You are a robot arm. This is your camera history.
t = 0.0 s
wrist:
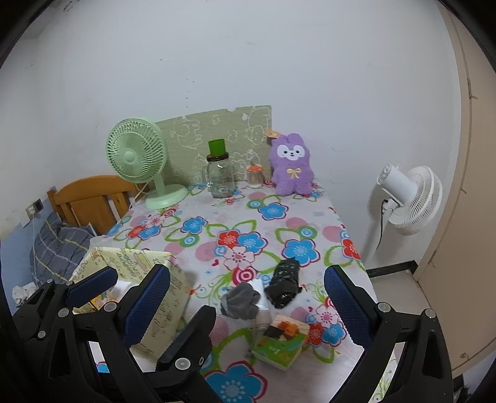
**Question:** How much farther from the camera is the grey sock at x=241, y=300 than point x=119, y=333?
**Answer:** 196 mm

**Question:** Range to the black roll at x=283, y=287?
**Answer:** 259 mm

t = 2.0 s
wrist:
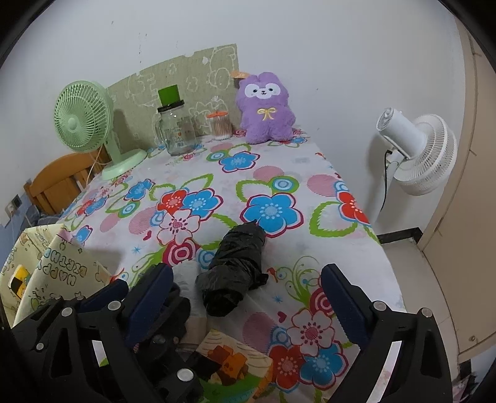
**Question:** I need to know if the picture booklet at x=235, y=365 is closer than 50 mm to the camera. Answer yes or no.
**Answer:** no

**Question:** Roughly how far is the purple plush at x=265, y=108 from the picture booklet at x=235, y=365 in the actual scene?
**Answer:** 466 mm

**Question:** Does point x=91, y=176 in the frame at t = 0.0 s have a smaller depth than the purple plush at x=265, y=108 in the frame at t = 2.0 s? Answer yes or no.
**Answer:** no

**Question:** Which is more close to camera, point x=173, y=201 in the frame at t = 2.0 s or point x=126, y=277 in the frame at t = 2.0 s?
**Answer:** point x=126, y=277 in the frame at t = 2.0 s

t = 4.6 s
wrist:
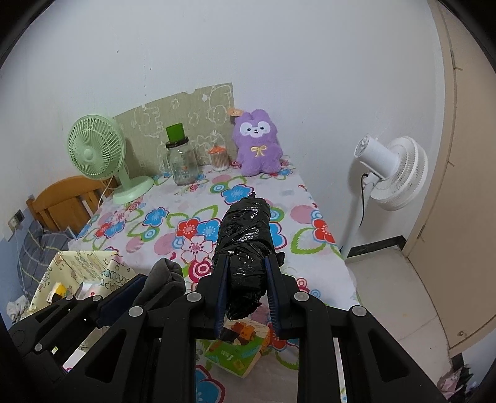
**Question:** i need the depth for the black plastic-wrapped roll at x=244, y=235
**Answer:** 141 mm

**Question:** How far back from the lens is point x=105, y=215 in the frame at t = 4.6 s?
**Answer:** 508 mm

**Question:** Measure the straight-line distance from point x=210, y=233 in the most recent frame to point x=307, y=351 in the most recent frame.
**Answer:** 342 mm

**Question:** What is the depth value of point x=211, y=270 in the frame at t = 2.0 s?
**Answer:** 148 mm

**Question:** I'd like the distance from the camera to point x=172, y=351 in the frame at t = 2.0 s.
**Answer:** 75 mm

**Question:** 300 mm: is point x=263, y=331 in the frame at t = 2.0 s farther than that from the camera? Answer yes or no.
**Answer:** no

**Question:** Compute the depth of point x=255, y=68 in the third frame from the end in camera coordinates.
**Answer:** 516 mm

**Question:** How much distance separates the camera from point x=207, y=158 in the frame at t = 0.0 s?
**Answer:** 565 mm

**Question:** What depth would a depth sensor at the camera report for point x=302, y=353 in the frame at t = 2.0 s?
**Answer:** 115 mm

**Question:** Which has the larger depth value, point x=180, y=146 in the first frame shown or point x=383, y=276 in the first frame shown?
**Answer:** point x=383, y=276 in the first frame shown

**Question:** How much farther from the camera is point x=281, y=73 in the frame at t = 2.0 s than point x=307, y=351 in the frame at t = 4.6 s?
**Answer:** 392 mm

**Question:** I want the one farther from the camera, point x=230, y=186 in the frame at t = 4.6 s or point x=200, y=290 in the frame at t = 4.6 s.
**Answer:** point x=230, y=186 in the frame at t = 4.6 s

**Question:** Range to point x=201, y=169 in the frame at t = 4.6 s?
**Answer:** 652 mm

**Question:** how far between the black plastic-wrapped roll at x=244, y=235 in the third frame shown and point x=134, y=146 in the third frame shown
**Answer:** 694 mm

